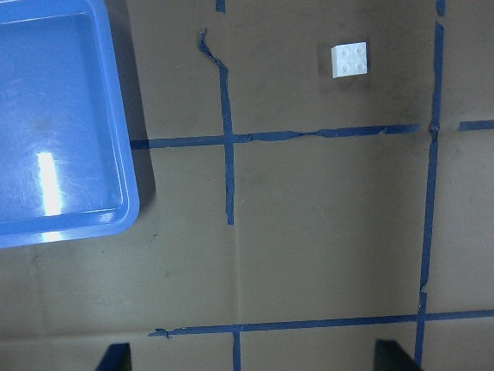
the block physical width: 3.5 cm.
